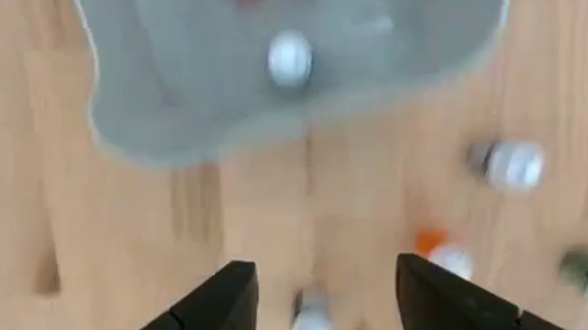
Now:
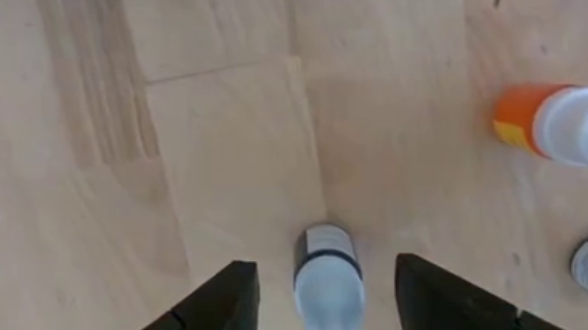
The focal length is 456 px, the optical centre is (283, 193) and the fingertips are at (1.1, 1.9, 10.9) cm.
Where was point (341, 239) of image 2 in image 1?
[322, 299]
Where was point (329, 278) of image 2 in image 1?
[313, 323]
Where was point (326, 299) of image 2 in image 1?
out of view
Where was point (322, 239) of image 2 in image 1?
[311, 297]
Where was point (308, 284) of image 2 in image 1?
[300, 325]
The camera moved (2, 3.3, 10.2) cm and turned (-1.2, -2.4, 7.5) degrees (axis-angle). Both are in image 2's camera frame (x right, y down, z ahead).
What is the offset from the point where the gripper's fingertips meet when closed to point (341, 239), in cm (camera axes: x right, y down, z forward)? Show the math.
Match in image 1: (322, 299)
Lens distortion: small
With the camera's turn undone = (322, 299) rotated by (1.2, 2.4, -7.5) degrees = (354, 282)
Parallax in y = 282 - 239 = 43 px
Pixels from centre = 282 - 193 = 89 px
Depth = (focal length * move down - pixels from centre * move ahead) / parallax = (456 * 3.3 - 89 * 10.2) / 43 = (1504.8 - 907.8) / 43 = 597 / 43 = 13.9 cm
Right of the camera = (x - centre x) * depth / focal length = (341 - 283) * 13.9 / 456 = 1.8 cm
Down from the camera = (y - centre y) * depth / focal length = (239 - 193) * 13.9 / 456 = 1.4 cm
From the fingertips = (right, down, depth) - fingertips = (1.8, 1.4, 13.9) - (1.1, 1.9, 10.9) = (0.7, -0.5, 3.0) cm
Would closing now pinch that exact spot? no
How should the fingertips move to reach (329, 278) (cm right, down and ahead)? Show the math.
Match in image 1: (313, 323)
Lens distortion: small
With the camera's turn undone = (313, 323) rotated by (1.2, 2.4, -7.5) degrees = (348, 307)
Parallax in y = 307 - 278 = 29 px
Pixels from centre = 307 - 193 = 114 px
Depth = (focal length * move down - pixels from centre * move ahead) / parallax = (456 * 3.3 - 114 * 10.2) / 29 = (1504.8 - 1162.8) / 29 = 342 / 29 = 11.8 cm
Right of the camera = (x - centre x) * depth / focal length = (329 - 283) * 11.8 / 456 = 1.2 cm
Down from the camera = (y - centre y) * depth / focal length = (278 - 193) * 11.8 / 456 = 2.2 cm
From the fingertips = (right, down, depth) - fingertips = (1.2, 2.2, 11.8) - (1.1, 1.9, 10.9) = (0.1, 0.3, 0.9) cm
Would closing now pinch that exact spot? maybe
